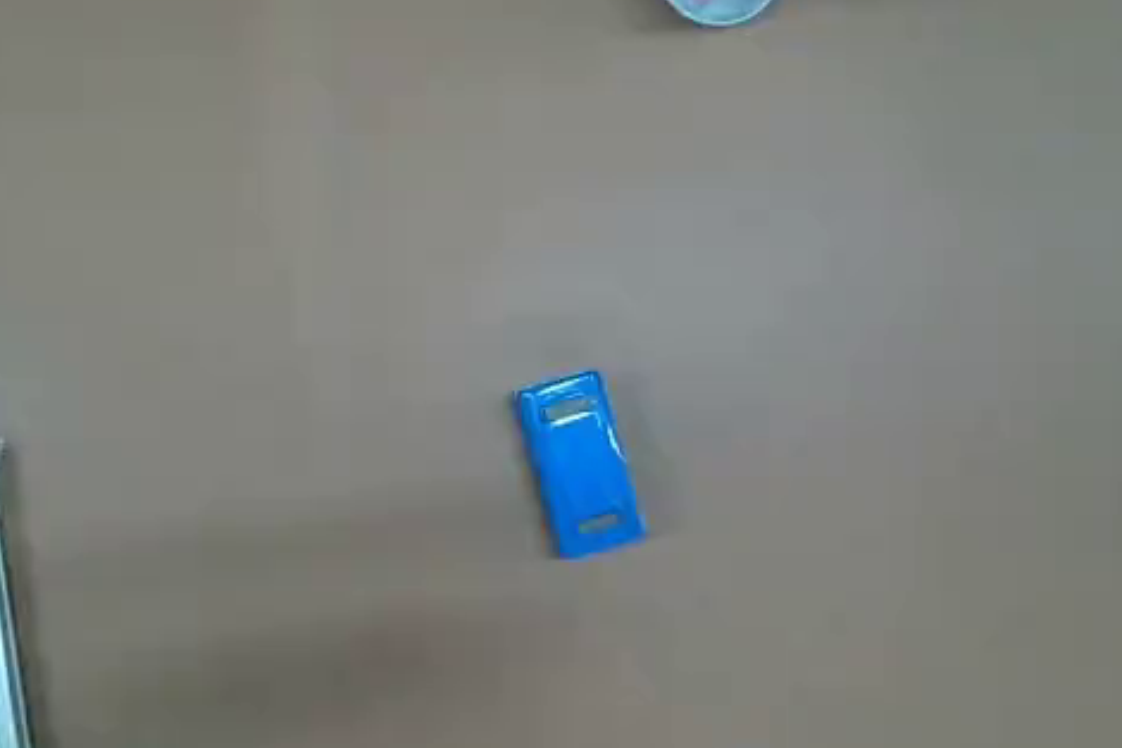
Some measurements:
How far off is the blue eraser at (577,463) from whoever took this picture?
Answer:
About 55.9cm
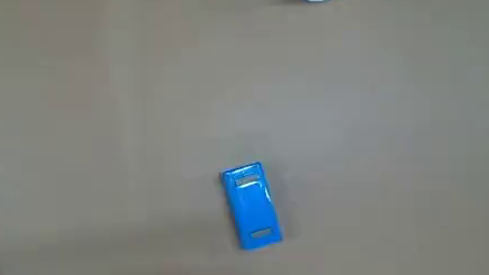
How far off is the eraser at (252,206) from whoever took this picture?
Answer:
About 56.0cm
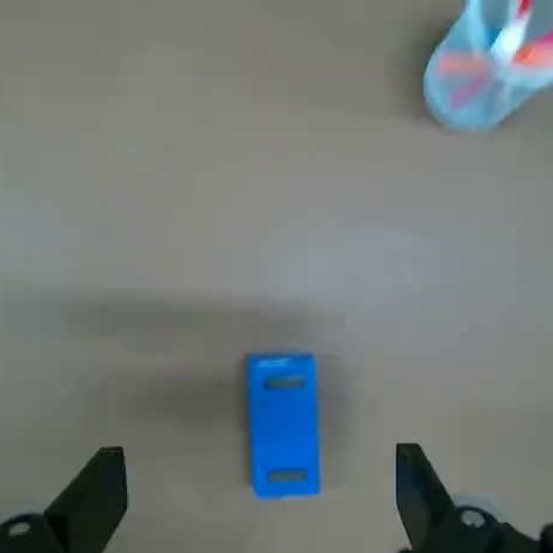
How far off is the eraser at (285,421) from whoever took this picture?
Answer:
About 35.2cm
